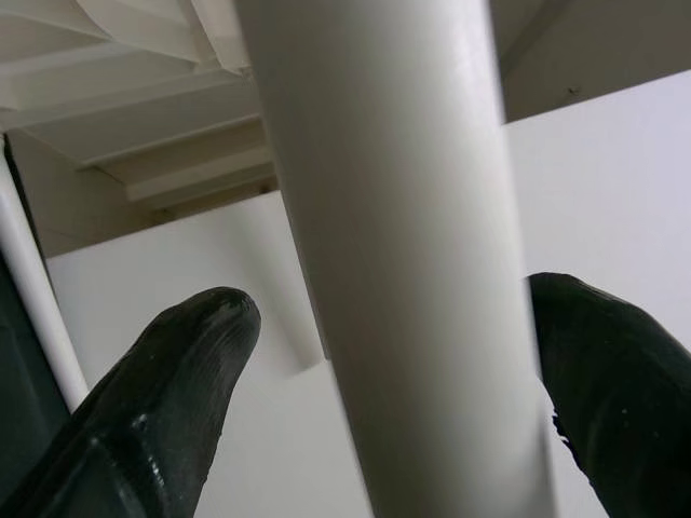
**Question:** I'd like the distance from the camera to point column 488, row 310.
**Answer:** 6.6 cm.

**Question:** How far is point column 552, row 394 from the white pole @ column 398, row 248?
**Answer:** 4.5 cm.

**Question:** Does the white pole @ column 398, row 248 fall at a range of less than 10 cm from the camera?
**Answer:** Yes.

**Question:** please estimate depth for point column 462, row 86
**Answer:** 6.1 cm.

